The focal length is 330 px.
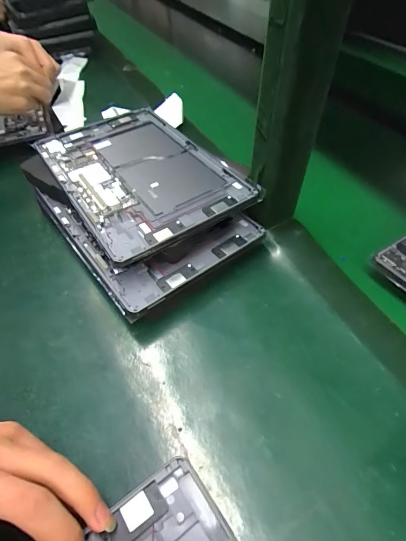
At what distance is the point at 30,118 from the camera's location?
20.93 inches

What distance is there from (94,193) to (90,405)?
0.216 m

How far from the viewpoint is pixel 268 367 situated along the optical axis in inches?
11.24

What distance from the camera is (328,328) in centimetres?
30.3

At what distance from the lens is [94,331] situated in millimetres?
313

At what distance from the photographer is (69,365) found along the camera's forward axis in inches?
11.54

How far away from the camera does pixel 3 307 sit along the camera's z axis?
334 millimetres

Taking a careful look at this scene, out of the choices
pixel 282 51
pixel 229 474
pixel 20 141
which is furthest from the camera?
pixel 20 141

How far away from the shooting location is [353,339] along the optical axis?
0.969 feet

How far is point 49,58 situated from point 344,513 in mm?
719

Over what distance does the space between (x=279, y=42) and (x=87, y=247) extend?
257 millimetres

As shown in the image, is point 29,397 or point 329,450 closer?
point 329,450

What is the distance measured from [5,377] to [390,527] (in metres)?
0.309

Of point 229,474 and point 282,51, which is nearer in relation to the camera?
point 229,474

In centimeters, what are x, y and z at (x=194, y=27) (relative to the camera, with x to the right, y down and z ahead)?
(-2.5, -73.1, 99.6)

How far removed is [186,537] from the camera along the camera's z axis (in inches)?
7.71

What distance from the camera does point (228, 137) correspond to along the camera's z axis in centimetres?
100.3

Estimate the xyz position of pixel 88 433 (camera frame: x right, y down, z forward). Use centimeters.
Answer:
(-8.9, 12.7, 25.8)

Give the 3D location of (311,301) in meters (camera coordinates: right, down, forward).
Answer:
(0.107, 0.030, 0.325)

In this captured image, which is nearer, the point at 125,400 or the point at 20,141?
the point at 125,400

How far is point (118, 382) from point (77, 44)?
0.756 m

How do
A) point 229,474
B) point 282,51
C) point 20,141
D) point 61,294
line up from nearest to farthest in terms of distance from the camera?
point 229,474 < point 282,51 < point 61,294 < point 20,141

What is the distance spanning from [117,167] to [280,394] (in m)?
0.300
